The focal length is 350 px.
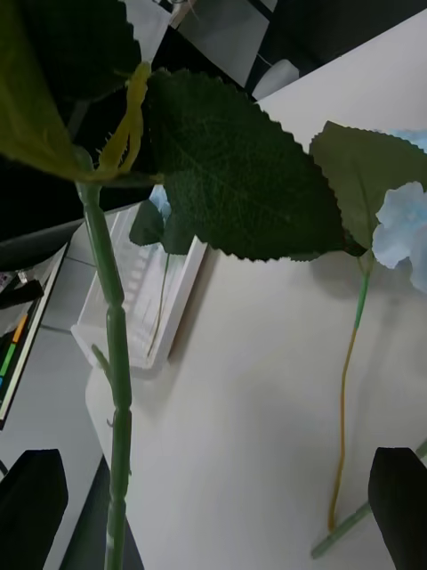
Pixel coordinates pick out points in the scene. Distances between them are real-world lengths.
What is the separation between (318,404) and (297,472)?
63mm

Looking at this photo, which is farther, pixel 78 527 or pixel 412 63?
pixel 78 527

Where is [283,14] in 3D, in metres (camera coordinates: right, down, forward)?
(0.513, -1.874, 2.386)

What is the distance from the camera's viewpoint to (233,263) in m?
0.517

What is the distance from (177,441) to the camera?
1.594ft

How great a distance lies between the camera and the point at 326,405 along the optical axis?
12.09 inches

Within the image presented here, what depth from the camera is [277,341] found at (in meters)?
0.385

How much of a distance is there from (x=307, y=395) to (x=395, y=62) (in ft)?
1.192

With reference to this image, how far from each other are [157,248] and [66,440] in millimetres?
2058

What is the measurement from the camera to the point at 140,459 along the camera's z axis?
56.0cm

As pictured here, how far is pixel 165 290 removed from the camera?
2.185ft

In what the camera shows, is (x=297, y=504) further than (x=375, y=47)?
No

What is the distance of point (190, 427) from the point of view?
47.0cm

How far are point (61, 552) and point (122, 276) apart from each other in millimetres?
2657

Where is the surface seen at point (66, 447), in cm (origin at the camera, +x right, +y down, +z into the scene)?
(-95.0, 107.4, 230.8)

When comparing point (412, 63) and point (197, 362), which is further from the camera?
point (197, 362)

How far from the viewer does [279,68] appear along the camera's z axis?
6.572ft
